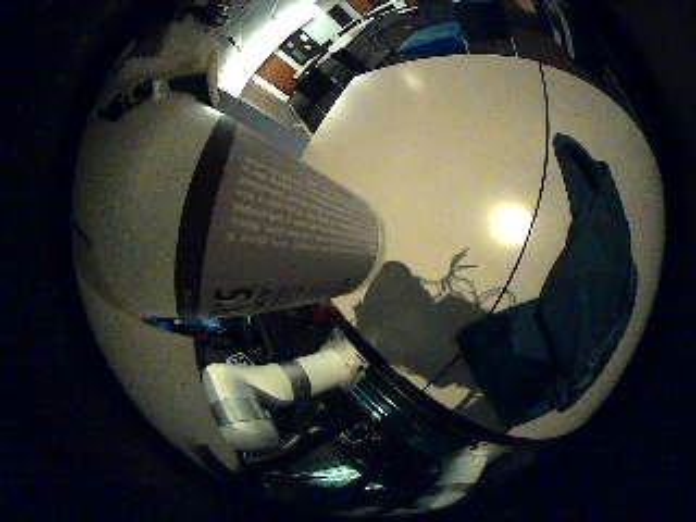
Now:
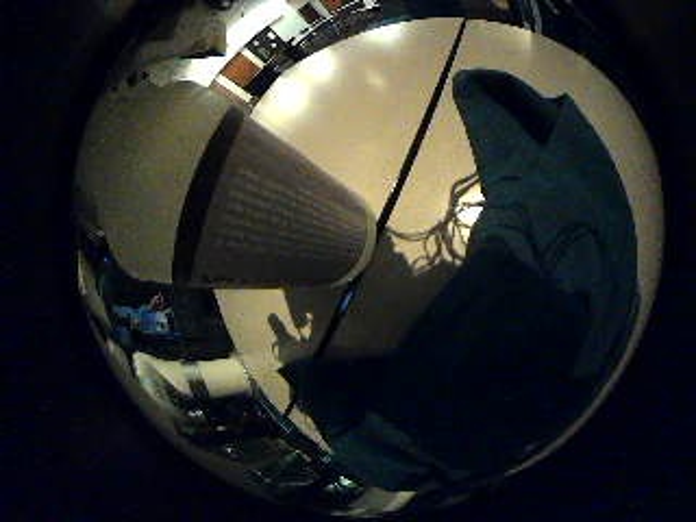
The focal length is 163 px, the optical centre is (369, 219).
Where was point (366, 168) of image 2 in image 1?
[517, 194]
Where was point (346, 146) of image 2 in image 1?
[498, 175]
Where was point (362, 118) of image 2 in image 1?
[502, 156]
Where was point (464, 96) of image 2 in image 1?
[559, 156]
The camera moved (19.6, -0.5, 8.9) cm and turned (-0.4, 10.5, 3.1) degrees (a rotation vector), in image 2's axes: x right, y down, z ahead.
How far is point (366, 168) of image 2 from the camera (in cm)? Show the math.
Match in image 1: (517, 194)
Lens distortion: too large to triangulate
Depth ~ 15.2 cm
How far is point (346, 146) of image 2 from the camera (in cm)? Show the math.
Match in image 1: (498, 175)
Lens distortion: too large to triangulate
Depth ~ 17.4 cm
